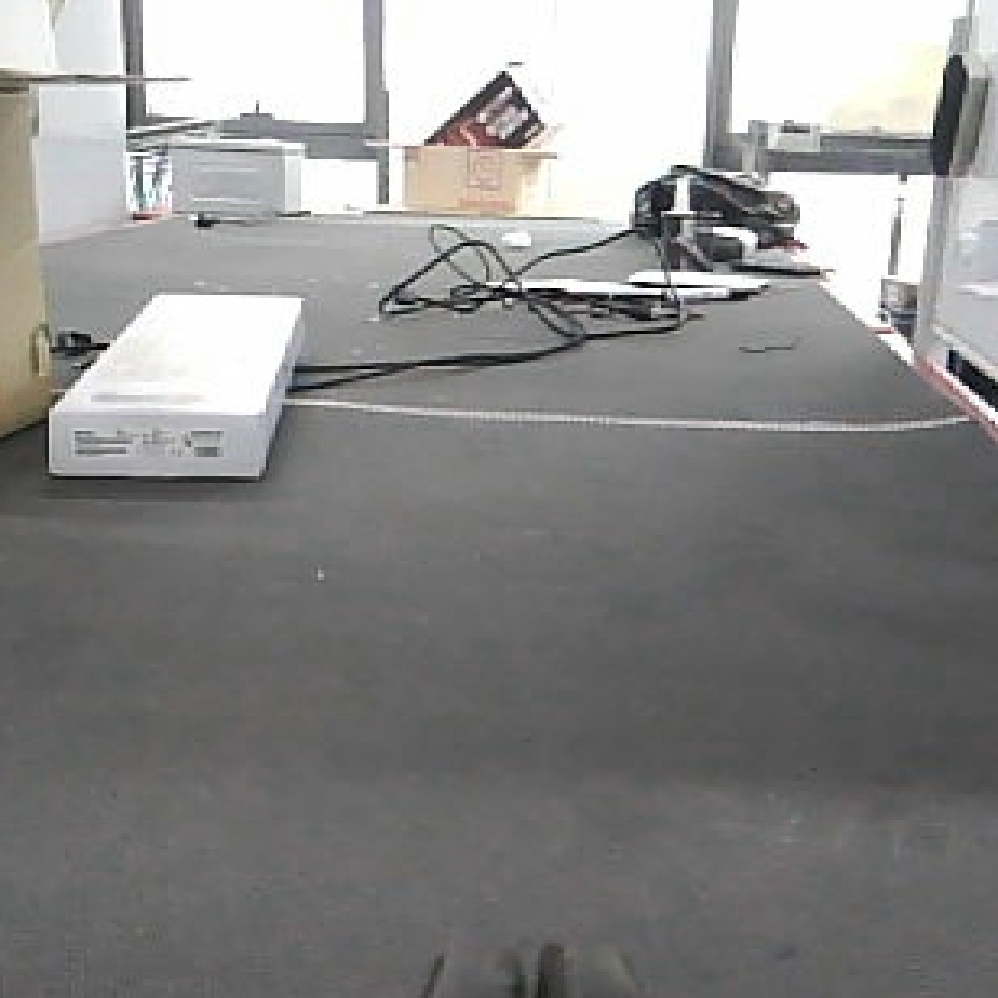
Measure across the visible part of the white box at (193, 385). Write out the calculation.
Physical span ~ 14.5 cm
Endpoints: (76, 383), (287, 387)
Span in the image = sqrt((287 - 76)**2 + (387 - 383)**2) = 211 px
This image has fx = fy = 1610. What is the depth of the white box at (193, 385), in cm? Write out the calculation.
Distance from the camera = focal length * physical span / span in the image = 1610 * 14.5 / 211 = 110.6 cm
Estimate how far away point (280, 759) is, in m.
0.639
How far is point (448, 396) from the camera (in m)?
1.369
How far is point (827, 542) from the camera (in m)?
0.969
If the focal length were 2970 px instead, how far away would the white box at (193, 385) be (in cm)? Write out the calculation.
Distance from the camera = focal length * physical span / span in the image = 2970 * 14.5 / 211 = 204.1 cm
